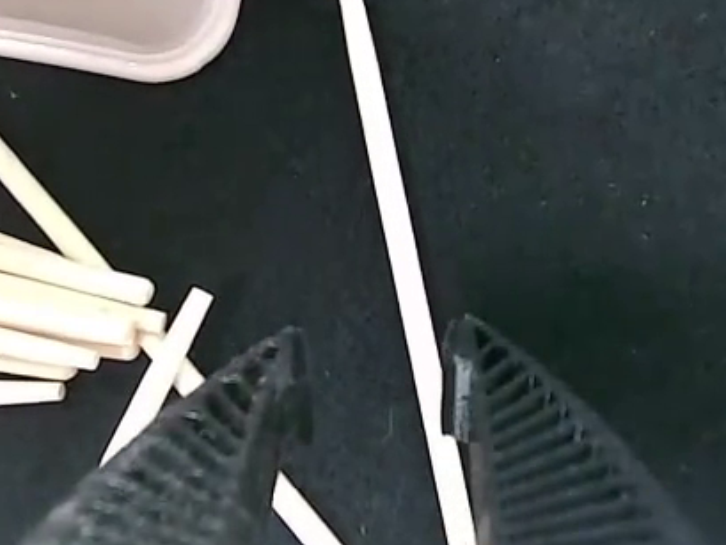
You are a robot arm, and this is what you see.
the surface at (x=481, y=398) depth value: 117 millimetres
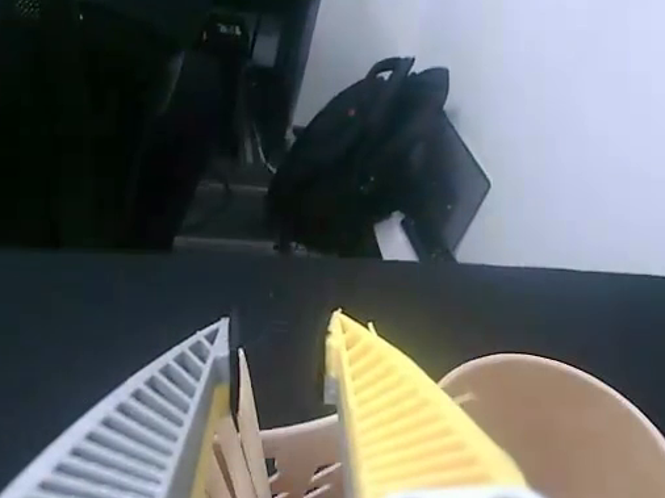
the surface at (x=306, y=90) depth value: 1606 millimetres
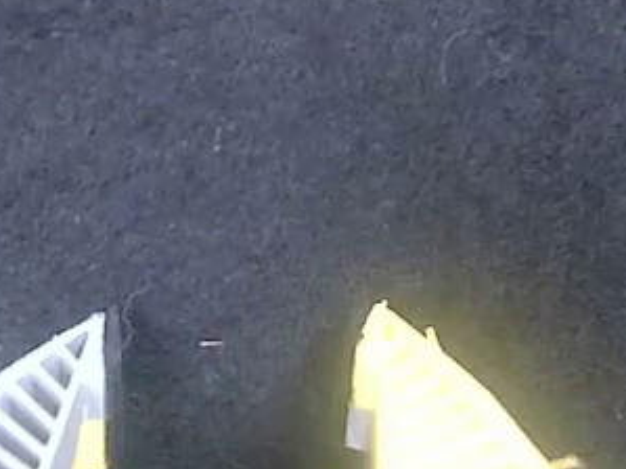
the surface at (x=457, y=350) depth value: 134 millimetres
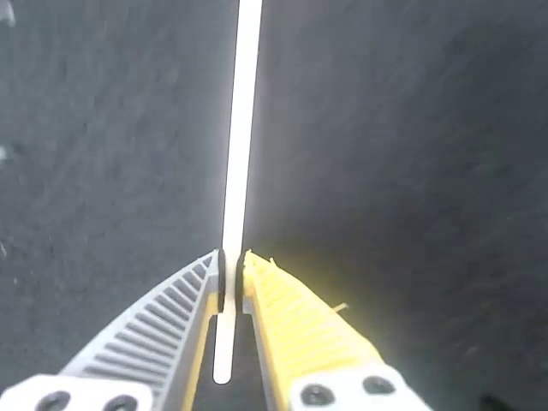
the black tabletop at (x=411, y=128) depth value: 121 millimetres
